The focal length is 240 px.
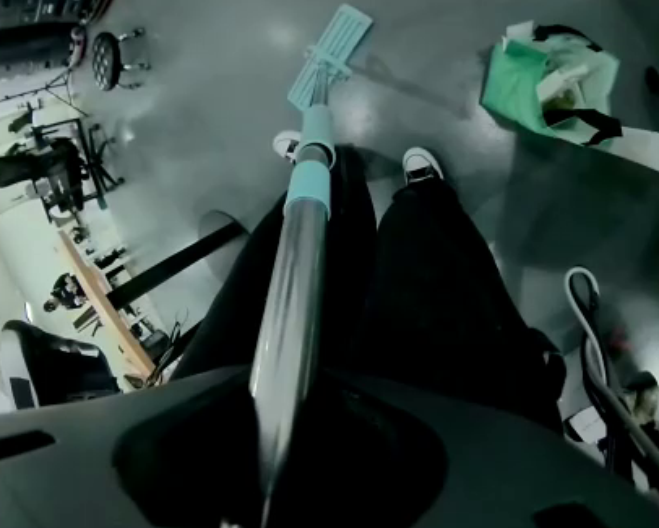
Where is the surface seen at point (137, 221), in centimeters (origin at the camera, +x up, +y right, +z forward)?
(37.9, -181.8, 186.8)

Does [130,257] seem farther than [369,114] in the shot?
Yes

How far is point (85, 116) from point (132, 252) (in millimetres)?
1675

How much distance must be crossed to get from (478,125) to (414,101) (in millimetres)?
185

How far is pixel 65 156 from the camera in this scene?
1106 mm

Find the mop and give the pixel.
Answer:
(296,264)

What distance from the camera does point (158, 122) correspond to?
3.492ft

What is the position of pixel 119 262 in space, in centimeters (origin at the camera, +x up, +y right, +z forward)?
(-3.5, -285.5, 262.1)

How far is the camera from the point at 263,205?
1.041 meters

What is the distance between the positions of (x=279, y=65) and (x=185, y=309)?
2416mm

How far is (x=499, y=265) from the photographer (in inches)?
29.00

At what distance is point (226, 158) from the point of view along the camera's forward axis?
995mm

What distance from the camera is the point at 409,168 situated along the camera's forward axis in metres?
0.658

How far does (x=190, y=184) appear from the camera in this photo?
120.2 cm

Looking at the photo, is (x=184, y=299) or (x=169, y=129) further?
(x=184, y=299)

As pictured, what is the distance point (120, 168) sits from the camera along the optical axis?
5.047ft

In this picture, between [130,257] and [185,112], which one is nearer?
[185,112]

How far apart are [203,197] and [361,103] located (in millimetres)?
981
